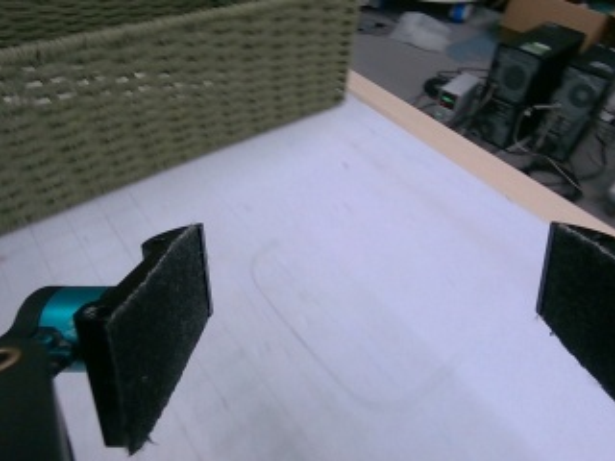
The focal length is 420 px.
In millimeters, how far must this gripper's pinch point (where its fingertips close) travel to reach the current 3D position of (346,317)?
165

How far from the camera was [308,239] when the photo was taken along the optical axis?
0.315 metres

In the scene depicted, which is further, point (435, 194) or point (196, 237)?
point (435, 194)

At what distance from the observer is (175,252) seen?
8.6 cm

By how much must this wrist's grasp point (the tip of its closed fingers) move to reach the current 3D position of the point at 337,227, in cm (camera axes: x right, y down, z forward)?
(0.9, -0.9, 21.3)

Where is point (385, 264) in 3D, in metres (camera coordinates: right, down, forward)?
(0.057, 0.024, 0.301)

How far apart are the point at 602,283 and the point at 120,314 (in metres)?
0.086

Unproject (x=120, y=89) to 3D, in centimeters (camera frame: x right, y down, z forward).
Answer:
(-13.2, -10.0, 30.0)

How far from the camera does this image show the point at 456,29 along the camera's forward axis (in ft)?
8.079

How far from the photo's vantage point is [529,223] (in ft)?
1.109

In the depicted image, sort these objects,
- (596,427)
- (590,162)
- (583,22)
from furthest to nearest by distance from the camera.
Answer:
(583,22) → (590,162) → (596,427)

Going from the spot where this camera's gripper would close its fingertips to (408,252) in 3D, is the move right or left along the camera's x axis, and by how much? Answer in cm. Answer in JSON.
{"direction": "right", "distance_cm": 6.1}

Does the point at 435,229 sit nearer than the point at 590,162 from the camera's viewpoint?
Yes

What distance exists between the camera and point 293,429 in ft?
0.724

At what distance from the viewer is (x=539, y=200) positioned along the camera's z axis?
0.367 meters

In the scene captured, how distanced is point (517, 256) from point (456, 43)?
7.855 ft

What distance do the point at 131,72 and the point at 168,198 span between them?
96 millimetres

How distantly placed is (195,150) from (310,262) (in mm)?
153

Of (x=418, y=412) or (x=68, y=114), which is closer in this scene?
(x=418, y=412)

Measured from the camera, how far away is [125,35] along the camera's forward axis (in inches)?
11.13

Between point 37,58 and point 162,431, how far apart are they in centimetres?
22.9

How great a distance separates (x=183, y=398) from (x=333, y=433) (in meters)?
0.083

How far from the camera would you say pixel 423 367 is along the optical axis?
0.247 meters

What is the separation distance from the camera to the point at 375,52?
218.5 centimetres

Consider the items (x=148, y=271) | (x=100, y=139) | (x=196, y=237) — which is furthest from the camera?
(x=100, y=139)

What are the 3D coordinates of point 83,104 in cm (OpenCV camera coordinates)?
(-15.2, -8.6, 29.1)

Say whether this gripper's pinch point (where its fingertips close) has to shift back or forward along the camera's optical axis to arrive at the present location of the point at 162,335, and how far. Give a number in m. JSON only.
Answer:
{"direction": "back", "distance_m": 0.034}
